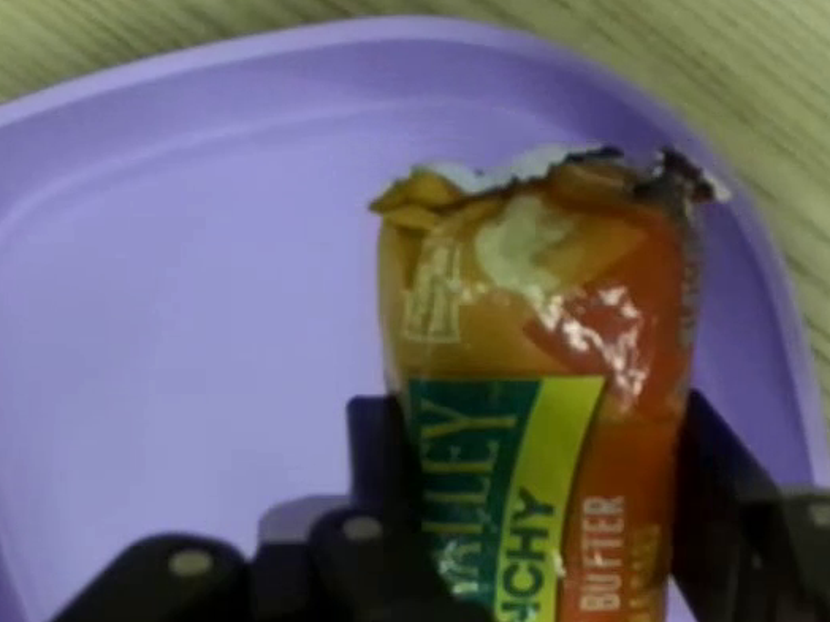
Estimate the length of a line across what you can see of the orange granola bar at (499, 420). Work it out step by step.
Real span ≈ 3.5 cm
Opposite edges: (402, 410), (678, 441)
Apparent span = √((678 − 402)² + (441 − 410)²) = 278 px
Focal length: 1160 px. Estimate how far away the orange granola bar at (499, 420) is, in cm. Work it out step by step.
Distance from the camera = focal length × real span / apparent span = 1160 × 3.5 / 278 = 14.6 cm
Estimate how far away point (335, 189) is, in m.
0.21
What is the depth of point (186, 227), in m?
0.22
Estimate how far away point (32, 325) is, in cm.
24.0
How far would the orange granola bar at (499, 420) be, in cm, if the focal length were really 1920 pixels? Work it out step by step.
Distance from the camera = focal length × real span / apparent span = 1920 × 3.5 / 278 = 24.2 cm
